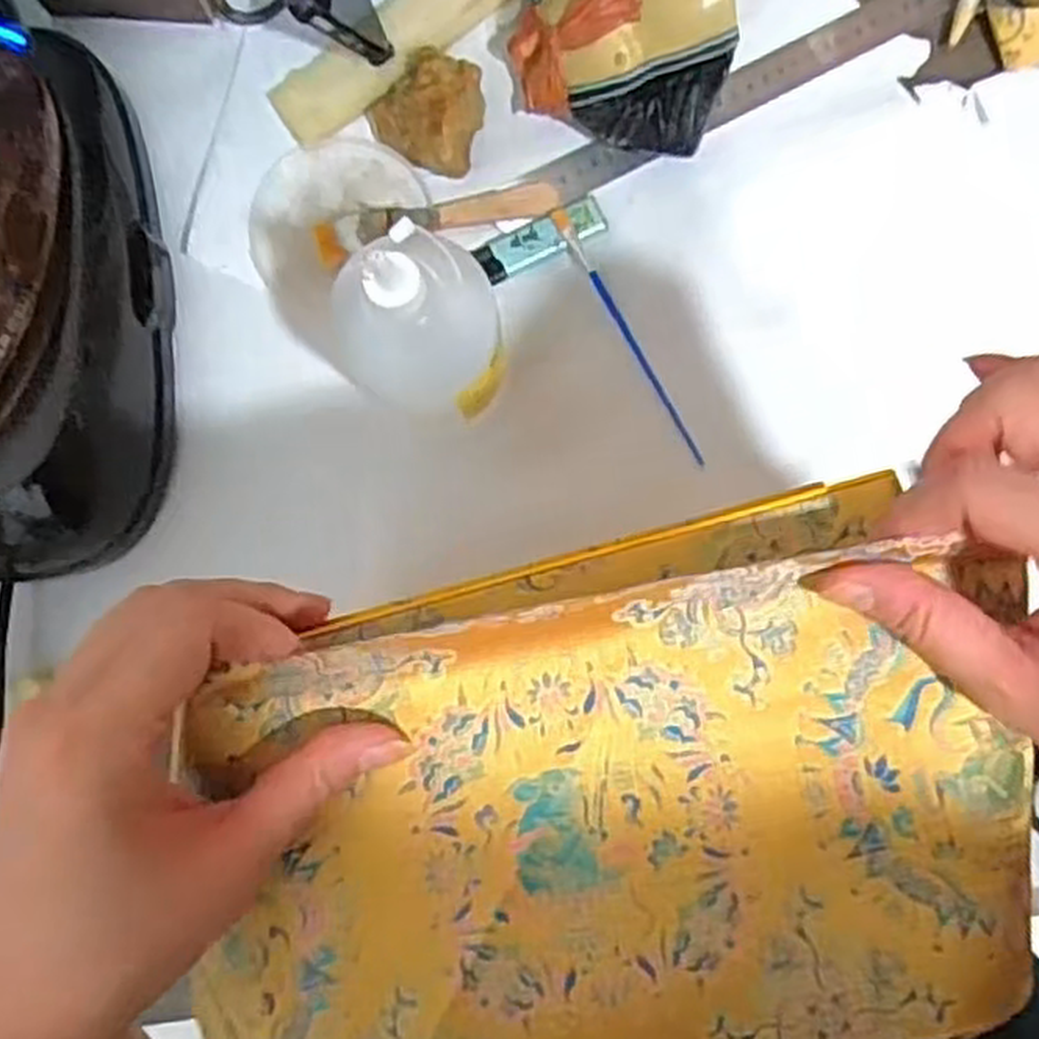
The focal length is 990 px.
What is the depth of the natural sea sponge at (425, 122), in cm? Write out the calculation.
Edges: (460, 58), (417, 167)
Real size parallel to the image plane ≈ 6.4 cm
Size in pixels = √((460 - 417)² + (167 - 58)²) = 117 px
Depth = focal length · real size / size in pixels = 990 · 6.4 / 117 = 54.2 cm
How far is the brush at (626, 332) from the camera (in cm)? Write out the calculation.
Edges: (557, 209), (694, 460)
Real size parallel to the image plane ≈ 15.9 cm
Size in pixels = √((694 - 557)² + (460 - 209)²) = 286 px
Depth = focal length · real size / size in pixels = 990 · 15.9 / 286 = 55.0 cm
